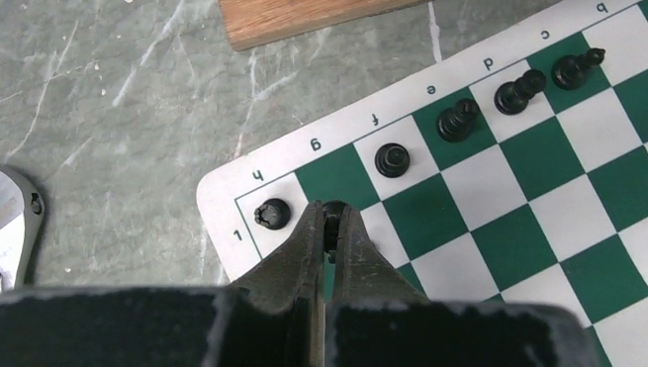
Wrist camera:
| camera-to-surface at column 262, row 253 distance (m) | 0.245 |
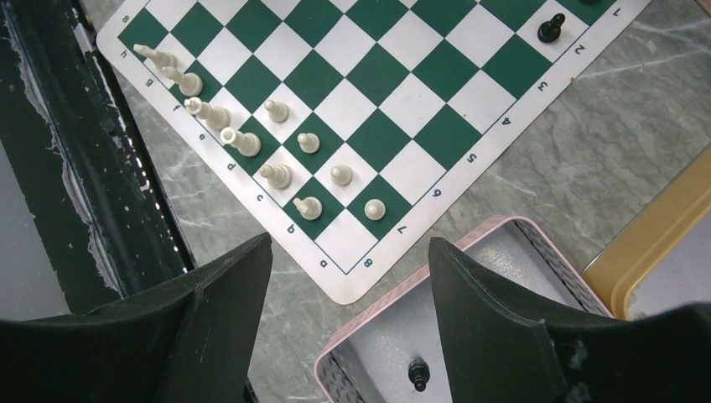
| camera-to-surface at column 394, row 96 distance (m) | 0.284 |
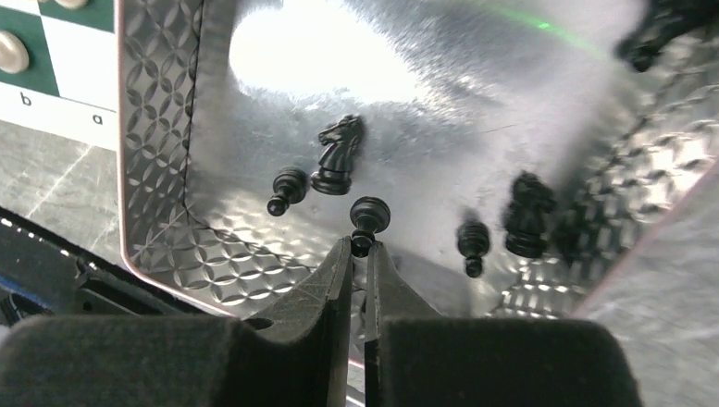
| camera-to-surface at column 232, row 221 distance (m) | 0.214 |
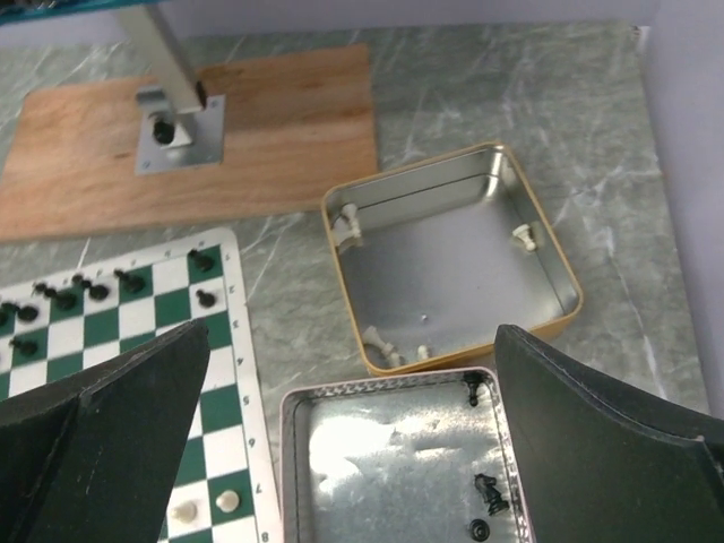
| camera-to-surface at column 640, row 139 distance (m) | 0.504 |
